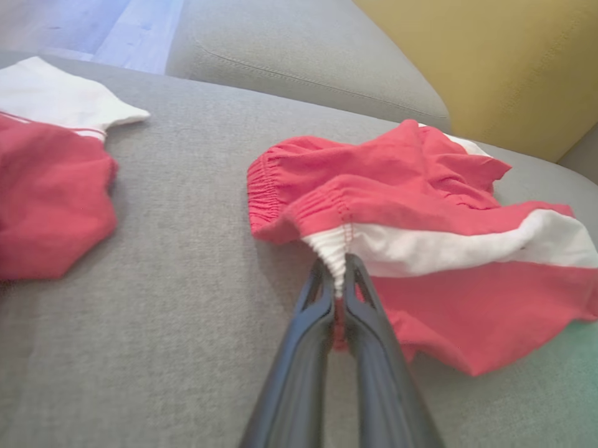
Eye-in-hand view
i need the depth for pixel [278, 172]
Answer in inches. Looks like 8 inches.
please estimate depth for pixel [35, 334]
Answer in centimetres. 13 centimetres from the camera.
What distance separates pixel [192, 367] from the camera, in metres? Somewhere near 0.14 metres.
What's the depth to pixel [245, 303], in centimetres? Close to 16 centimetres.
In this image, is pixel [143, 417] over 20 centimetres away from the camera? nope
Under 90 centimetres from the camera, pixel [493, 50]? yep
